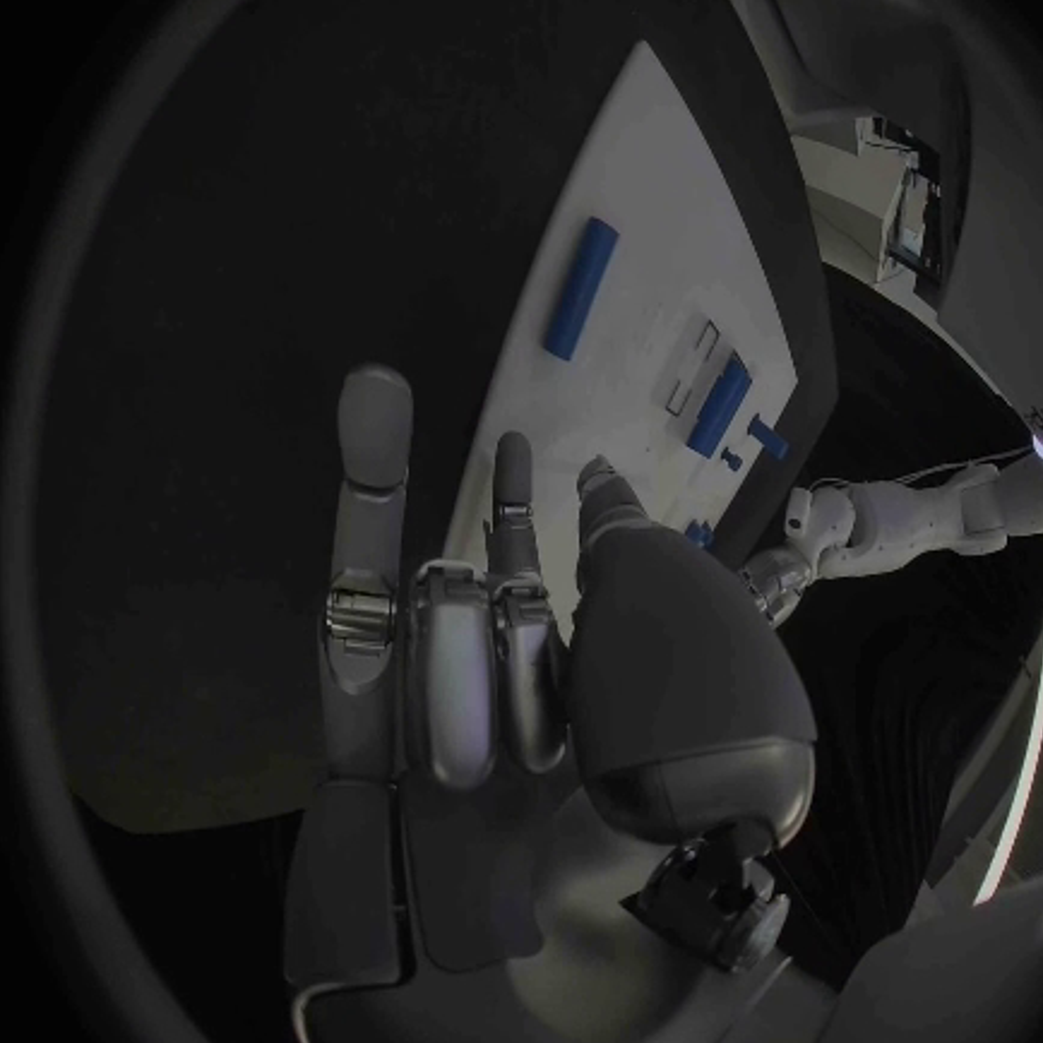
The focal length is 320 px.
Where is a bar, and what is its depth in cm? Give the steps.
Position in the image: (585, 289)
Edge pixels: (554, 353), (605, 224)
Apparent size = sqrt((605 - 554)**2 + (353 - 224)**2) = 139 px
True size ~ 5.0 cm
Depth = focal length * true size / apparent size = 320 * 5.0 / 139 = 11.5 cm
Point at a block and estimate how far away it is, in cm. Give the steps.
Position in the image: (724, 400)
Edge pixels: (695, 451), (741, 367)
Apparent size = sqrt((741 - 695)**2 + (451 - 367)**2) = 96 px
True size ~ 6.1 cm
Depth = focal length * true size / apparent size = 320 * 6.1 / 96 = 20.3 cm
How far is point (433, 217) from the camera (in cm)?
8.8
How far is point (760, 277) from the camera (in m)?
0.20
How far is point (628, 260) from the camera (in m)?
0.14
